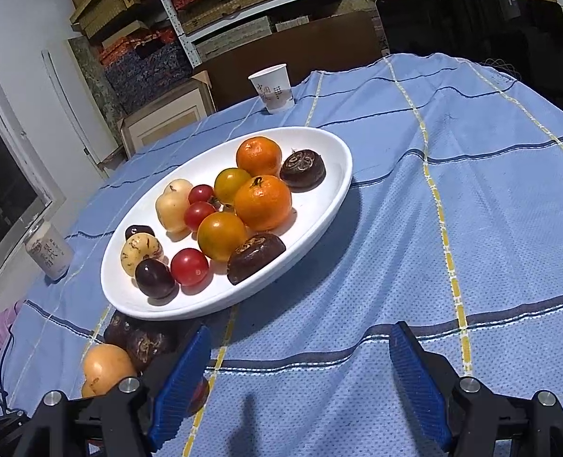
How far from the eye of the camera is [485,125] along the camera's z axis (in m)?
0.25

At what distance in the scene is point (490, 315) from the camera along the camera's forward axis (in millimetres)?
122

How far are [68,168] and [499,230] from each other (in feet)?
5.63

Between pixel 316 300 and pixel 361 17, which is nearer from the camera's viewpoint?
pixel 316 300

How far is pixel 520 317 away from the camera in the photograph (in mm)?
111

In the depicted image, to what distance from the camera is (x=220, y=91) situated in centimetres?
134.3

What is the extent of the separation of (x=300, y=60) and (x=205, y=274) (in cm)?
128.4

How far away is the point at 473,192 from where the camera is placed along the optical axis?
0.624 ft

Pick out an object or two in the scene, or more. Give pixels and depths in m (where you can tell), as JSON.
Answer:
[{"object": "dark wrinkled fruit", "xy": [142, 346], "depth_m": 0.172}, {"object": "loose tan fruit", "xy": [107, 370], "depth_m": 0.151}, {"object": "red tomato", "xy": [200, 394]}]

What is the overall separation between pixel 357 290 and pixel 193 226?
16.2cm

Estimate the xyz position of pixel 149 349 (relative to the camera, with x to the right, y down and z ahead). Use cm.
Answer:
(-8.9, 7.8, 16.9)

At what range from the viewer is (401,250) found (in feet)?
0.57

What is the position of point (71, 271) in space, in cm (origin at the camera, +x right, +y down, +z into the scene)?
(-32.6, 5.9, 36.4)

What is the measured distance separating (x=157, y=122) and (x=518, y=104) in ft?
5.21

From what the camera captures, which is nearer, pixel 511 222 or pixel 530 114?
pixel 511 222

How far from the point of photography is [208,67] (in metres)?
1.28

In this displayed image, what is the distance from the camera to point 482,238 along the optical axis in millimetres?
158

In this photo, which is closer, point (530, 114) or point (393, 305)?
point (393, 305)
